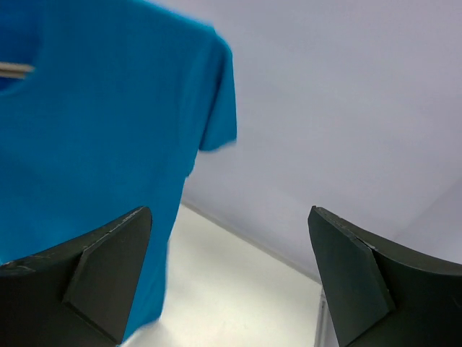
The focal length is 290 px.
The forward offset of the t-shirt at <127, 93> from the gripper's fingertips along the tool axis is 15.8 cm.
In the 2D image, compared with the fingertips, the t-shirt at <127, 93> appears higher.
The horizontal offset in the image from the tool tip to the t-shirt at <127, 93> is 10.1 cm to the left.
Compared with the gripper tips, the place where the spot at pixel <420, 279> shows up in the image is lower.
